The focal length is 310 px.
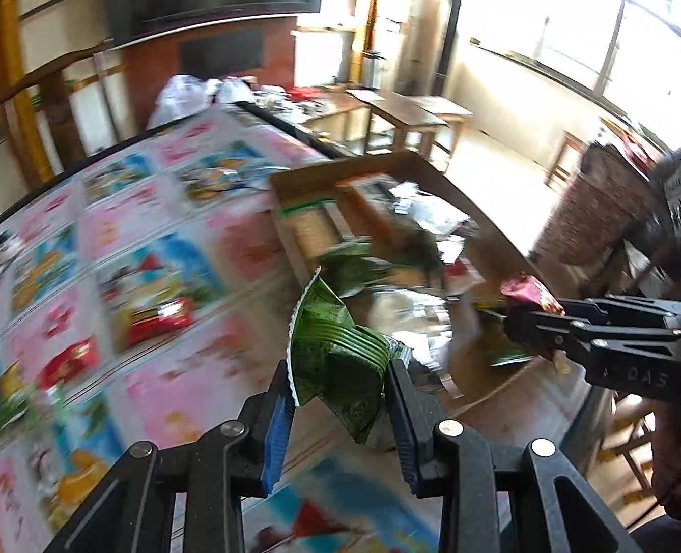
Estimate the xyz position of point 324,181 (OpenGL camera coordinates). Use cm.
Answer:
(-1.9, 11.4, -36.6)

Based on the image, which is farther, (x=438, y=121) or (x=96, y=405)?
(x=438, y=121)

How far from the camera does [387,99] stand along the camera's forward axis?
62.41 inches

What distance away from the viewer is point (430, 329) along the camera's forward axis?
21.5cm

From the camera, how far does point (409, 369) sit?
198 mm

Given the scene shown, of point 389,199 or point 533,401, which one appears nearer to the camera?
point 533,401

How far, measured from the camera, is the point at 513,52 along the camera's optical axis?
2.008 meters

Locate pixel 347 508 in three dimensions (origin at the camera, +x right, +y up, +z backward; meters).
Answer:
(0.005, -0.160, -0.172)

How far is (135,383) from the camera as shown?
21.1cm

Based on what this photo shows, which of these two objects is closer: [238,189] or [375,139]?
[238,189]

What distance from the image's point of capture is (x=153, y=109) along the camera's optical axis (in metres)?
1.237

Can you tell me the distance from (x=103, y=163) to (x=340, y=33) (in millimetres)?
2077

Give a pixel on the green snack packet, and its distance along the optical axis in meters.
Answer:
[337,366], 0.104 meters

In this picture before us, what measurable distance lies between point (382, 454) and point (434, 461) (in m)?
0.155

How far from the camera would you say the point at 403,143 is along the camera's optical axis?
1433 millimetres

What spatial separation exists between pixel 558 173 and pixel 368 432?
9.524 ft

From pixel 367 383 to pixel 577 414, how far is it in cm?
26.1

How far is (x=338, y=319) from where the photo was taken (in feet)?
0.368
